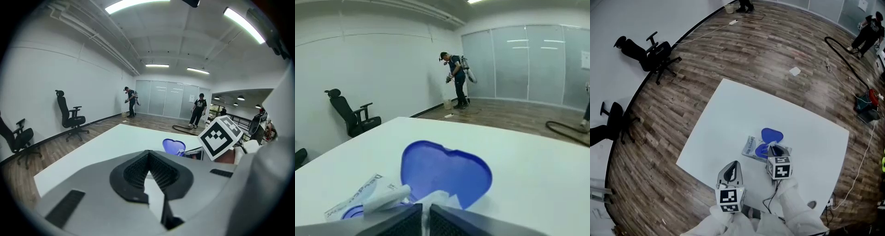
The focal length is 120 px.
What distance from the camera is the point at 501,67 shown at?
3.740 m

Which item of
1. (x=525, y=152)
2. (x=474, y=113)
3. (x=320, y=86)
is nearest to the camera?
(x=525, y=152)

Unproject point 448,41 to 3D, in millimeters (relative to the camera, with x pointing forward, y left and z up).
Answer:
(3982, -246, 2584)

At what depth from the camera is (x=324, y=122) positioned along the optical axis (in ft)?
5.009

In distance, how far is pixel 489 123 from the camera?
217.3 centimetres

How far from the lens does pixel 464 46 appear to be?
164.75 inches

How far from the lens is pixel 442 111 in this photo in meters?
3.301

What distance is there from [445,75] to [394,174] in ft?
13.201

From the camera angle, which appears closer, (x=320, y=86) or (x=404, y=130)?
(x=404, y=130)

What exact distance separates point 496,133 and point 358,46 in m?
2.781

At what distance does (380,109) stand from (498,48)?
3.819 meters

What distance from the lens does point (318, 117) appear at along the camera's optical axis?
145.6cm

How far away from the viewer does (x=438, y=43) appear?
366.1cm

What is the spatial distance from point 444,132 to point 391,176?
16.7cm

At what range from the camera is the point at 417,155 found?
0.463 feet

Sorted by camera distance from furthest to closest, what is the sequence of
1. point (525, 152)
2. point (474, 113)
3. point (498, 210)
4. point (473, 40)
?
point (473, 40) → point (474, 113) → point (525, 152) → point (498, 210)

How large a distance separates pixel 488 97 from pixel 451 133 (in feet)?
14.211

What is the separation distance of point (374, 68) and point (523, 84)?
3.964 m

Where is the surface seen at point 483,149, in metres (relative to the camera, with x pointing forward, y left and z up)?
(0.213, -0.076, -0.056)

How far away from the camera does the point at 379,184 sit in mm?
128

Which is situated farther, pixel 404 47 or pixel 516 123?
pixel 404 47

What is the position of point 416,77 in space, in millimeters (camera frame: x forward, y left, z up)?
(3084, 641, 1061)
